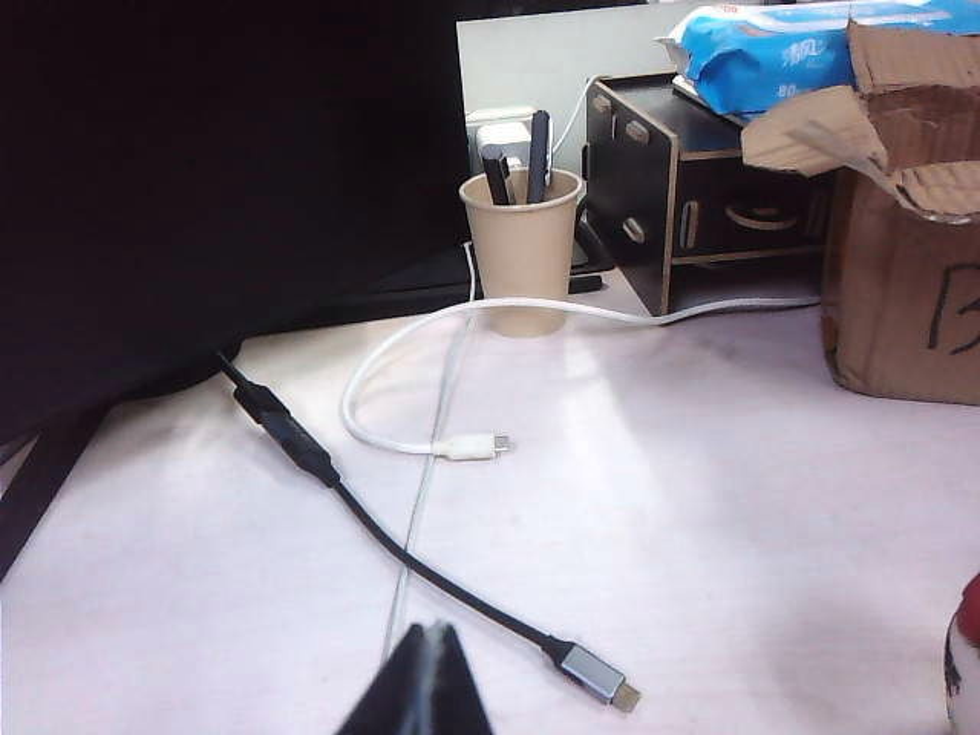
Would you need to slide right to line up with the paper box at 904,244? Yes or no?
Yes.

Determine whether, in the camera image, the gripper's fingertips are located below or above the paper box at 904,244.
The gripper's fingertips appear below the paper box at 904,244 in the camera image.

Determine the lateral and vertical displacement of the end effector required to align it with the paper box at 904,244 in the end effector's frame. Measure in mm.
Move 198 mm right and 30 mm down.

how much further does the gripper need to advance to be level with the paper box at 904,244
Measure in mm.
Something like 258 mm.

